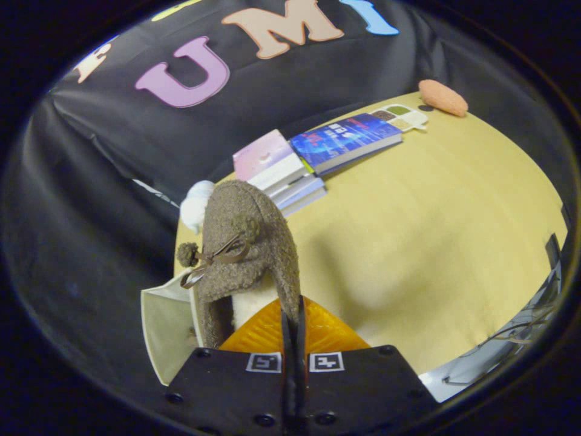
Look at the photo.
Is the table at (436, 231) or point (339, 132) the nearer one? -> the table at (436, 231)
Which is the more distant of point (143, 185) and the pale panel at (166, 327)? -> point (143, 185)
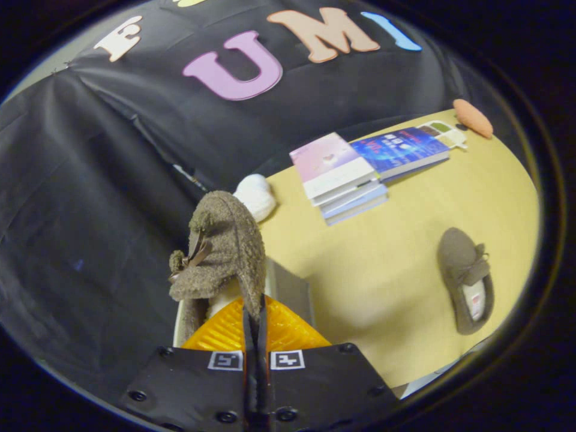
Is the storage box at (291, 288) or point (140, 150) the nearer one? -> the storage box at (291, 288)
Which is the more distant of point (173, 204) and the yellow bench at (384, 270)? -> point (173, 204)
